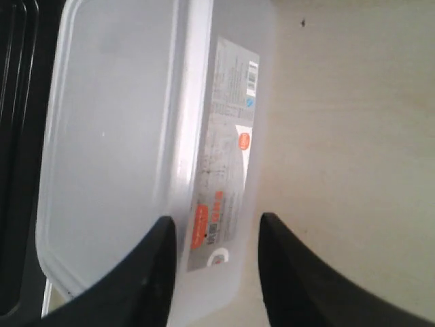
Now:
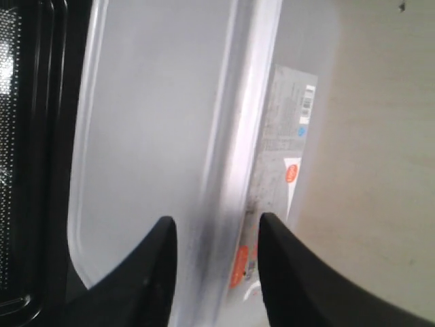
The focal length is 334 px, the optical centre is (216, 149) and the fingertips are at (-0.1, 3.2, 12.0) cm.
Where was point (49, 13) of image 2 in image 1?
[22, 15]
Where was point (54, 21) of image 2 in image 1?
[25, 24]
